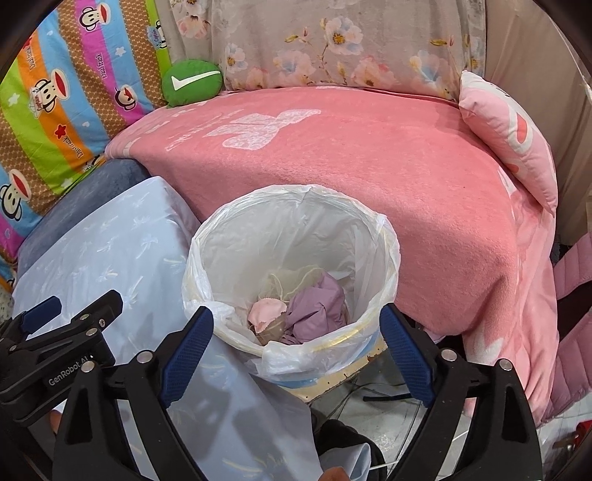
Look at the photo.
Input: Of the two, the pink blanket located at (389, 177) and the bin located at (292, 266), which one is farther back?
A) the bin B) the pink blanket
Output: A
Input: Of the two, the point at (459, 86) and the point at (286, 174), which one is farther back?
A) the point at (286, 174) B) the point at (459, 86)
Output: B
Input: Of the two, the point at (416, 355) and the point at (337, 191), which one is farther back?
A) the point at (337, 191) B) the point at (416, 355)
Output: A
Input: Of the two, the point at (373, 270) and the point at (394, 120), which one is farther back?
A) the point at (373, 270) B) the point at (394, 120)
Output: B
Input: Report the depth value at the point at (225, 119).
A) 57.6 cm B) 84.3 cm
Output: A
